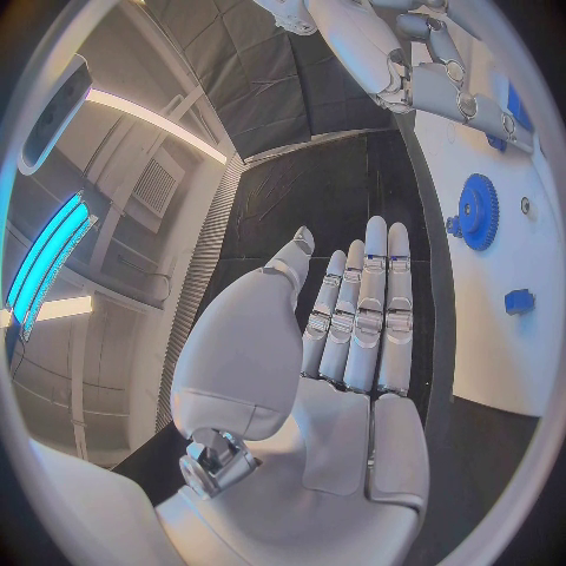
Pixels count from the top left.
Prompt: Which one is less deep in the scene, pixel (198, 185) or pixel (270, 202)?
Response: pixel (270, 202)

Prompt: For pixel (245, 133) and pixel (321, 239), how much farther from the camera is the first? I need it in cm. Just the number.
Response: 29.4

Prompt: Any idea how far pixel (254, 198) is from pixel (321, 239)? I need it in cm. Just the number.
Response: 64.9

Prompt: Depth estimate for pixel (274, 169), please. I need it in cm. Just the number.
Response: 108.4

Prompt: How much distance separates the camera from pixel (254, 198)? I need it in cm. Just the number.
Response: 110.1

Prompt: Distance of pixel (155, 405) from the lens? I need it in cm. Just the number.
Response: 97.6

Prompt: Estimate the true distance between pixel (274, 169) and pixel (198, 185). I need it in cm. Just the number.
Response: 111.8

